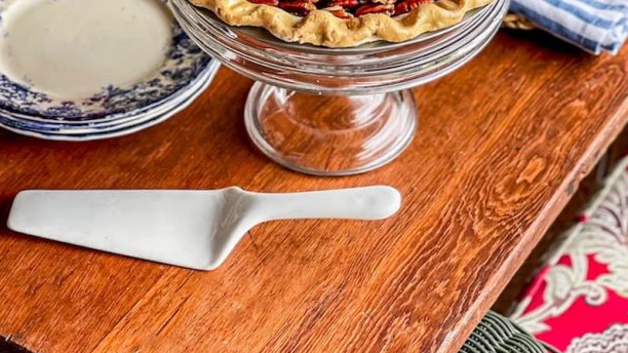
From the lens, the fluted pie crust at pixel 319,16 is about 128.6 centimeters away.
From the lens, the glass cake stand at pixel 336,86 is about 132.1 centimeters away.
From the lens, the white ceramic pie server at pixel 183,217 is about 137.3 centimeters away.
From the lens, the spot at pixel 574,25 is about 150.0 centimeters away.
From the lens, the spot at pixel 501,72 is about 150.1 centimeters away.
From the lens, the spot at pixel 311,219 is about 138.3 centimeters away.
